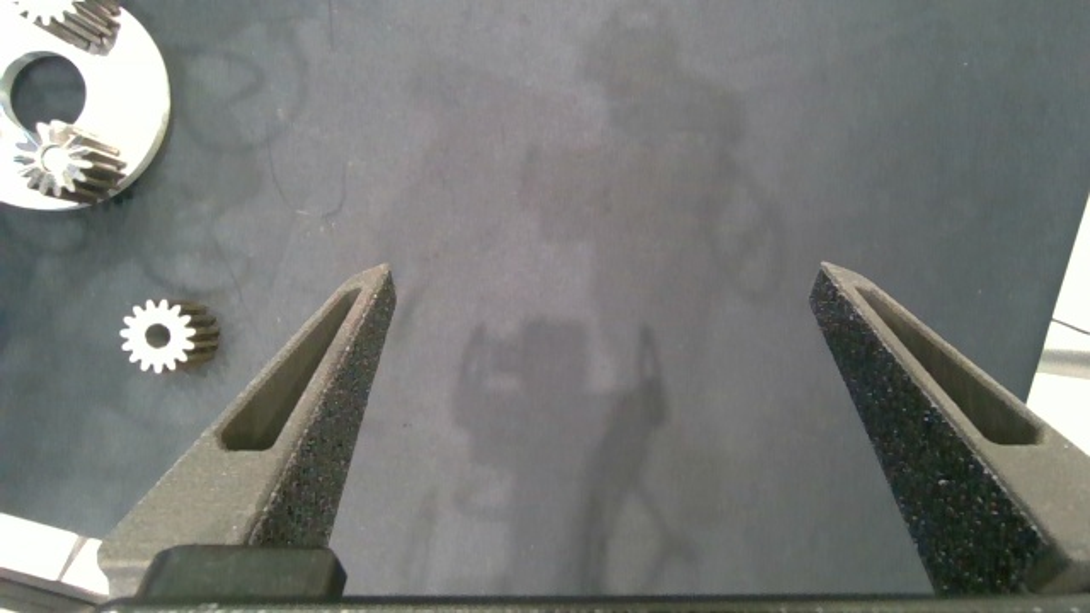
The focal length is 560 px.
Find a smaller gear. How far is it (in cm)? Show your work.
Location: (172, 331)
Opposite edges: (170, 302), (170, 370)
Apparent size = 370 − 302 = 68 px
True size ≈ 3.9 cm
Depth = focal length × true size / apparent size = 560 × 3.9 / 68 = 32.1 cm
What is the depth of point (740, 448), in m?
0.346
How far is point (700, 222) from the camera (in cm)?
34.5
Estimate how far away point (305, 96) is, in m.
0.340
